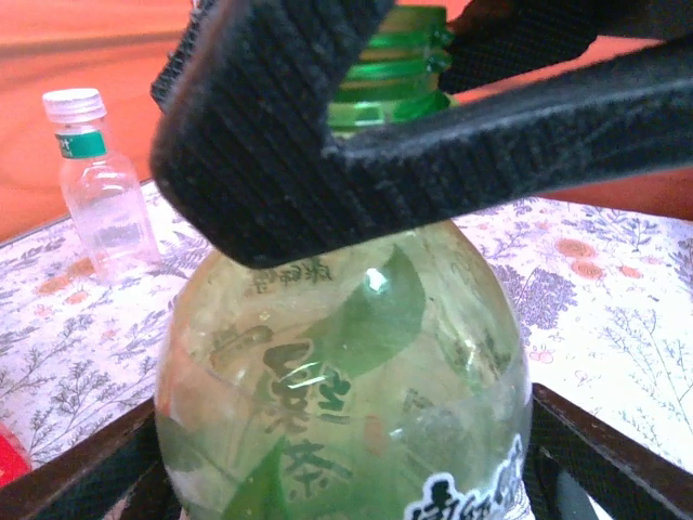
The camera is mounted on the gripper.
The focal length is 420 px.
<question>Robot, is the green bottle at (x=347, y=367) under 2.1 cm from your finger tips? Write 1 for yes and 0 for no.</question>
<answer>0</answer>
